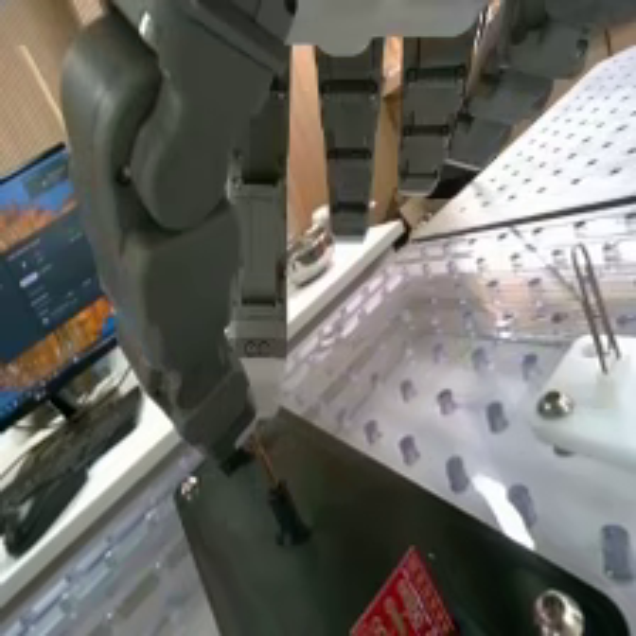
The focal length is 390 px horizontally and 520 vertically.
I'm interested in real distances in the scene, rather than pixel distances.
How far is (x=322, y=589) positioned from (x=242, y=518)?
0.192ft

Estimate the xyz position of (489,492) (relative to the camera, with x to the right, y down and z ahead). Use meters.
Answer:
(0.053, 0.042, 0.122)

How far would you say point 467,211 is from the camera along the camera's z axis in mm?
347

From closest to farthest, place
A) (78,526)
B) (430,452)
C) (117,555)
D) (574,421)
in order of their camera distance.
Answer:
(574,421) → (430,452) → (117,555) → (78,526)

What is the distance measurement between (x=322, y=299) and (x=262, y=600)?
1.743ft

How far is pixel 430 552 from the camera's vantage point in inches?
4.25

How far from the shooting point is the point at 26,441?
0.99m

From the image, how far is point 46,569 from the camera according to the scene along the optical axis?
46.4 centimetres

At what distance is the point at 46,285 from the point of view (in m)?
0.78

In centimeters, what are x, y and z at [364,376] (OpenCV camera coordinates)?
(2.4, 2.5, 22.2)

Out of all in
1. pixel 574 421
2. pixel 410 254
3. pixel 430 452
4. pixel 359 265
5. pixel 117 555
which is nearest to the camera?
pixel 574 421

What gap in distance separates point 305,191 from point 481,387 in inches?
111.50

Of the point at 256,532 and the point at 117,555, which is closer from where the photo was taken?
the point at 256,532

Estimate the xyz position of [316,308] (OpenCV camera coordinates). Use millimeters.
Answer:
(-9, -11, 644)

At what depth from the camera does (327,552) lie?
0.13 m

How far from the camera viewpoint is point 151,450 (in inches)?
20.55

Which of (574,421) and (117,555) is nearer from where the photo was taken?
(574,421)

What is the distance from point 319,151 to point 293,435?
2923 millimetres

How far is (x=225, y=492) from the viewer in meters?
0.19

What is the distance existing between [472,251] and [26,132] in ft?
8.85

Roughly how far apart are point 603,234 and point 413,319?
0.10 meters

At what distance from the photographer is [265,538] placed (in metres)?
0.15

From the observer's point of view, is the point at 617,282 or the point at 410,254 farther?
the point at 410,254
